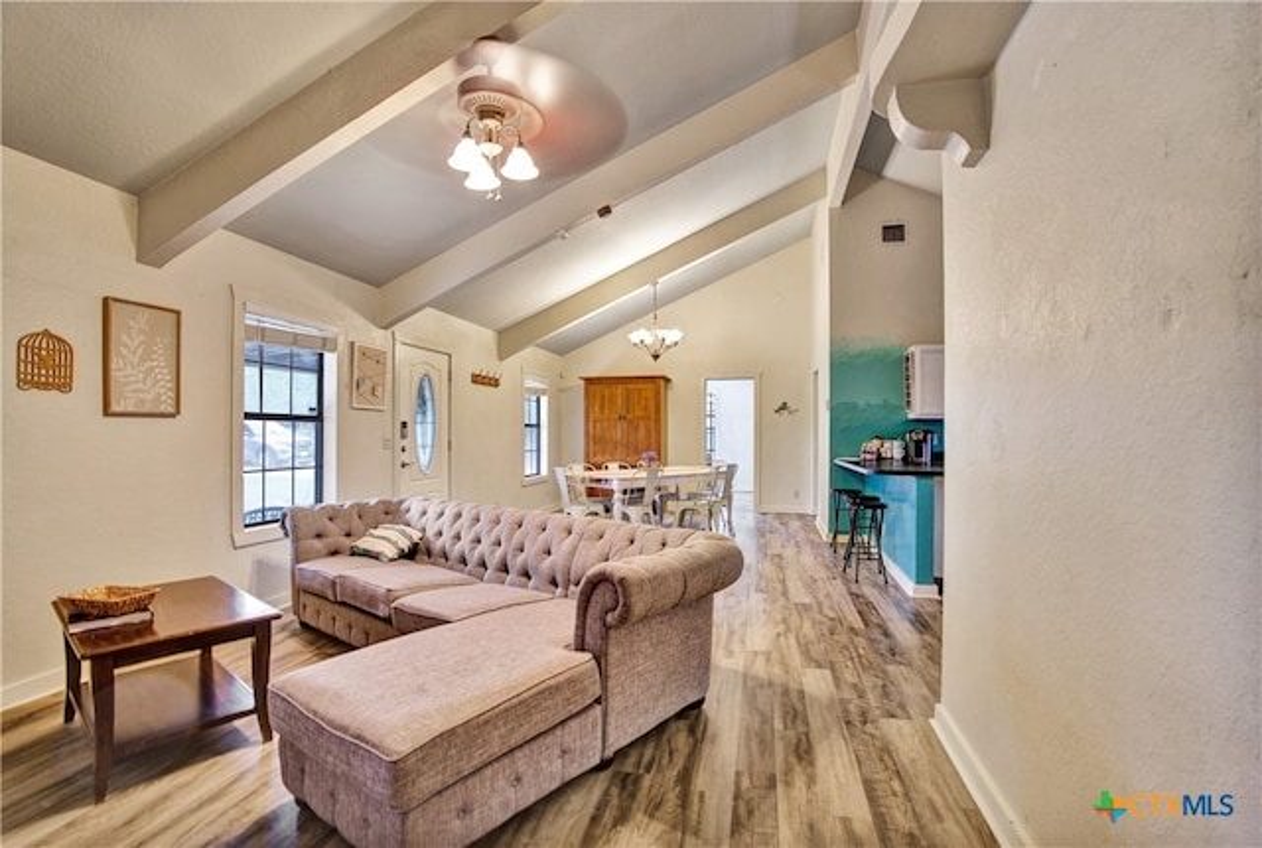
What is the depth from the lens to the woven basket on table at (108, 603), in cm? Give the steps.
Edges: (58, 602), (158, 590)
Actual size across the line of sight ≈ 36.4 cm
Size in the image = √((158 - 58)² + (602 - 590)²) = 101 px
Focal length ≈ 580 px
Depth = focal length × actual size / size in the image = 580 × 36.4 / 101 = 209.0 cm
